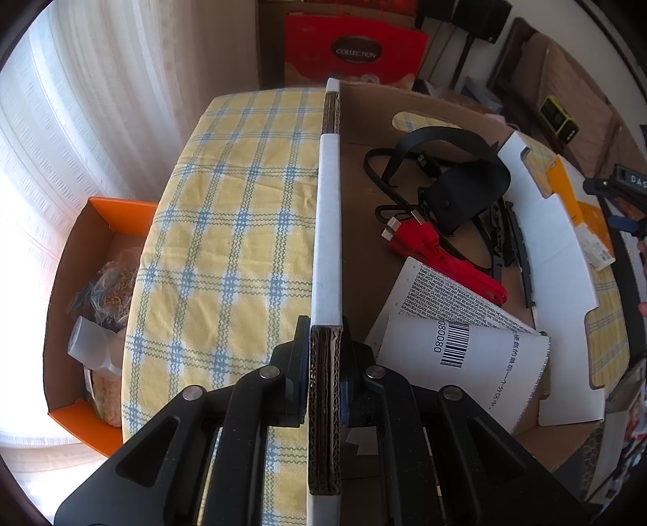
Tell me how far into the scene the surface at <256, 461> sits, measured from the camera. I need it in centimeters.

~4.3 centimeters

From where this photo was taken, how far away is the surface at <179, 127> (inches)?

~10.7 inches

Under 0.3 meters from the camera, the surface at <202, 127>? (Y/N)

Y

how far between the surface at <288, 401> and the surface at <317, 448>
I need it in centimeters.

~1.8 centimeters

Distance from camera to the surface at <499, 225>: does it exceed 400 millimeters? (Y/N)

N

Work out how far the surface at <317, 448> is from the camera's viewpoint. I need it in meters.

~0.060 meters

